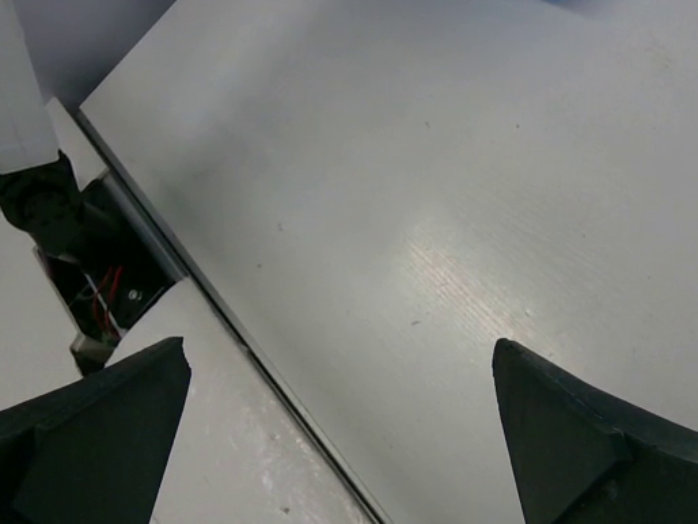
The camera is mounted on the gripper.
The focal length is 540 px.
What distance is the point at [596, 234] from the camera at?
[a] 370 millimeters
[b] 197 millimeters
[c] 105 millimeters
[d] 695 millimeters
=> a
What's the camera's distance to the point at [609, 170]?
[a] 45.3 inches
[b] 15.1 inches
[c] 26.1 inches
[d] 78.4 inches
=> b
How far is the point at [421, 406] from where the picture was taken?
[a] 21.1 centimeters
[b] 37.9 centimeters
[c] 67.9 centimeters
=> b
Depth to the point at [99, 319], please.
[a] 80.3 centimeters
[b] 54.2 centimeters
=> b
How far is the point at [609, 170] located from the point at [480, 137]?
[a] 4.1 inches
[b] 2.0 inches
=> a
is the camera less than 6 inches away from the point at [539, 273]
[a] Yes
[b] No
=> b
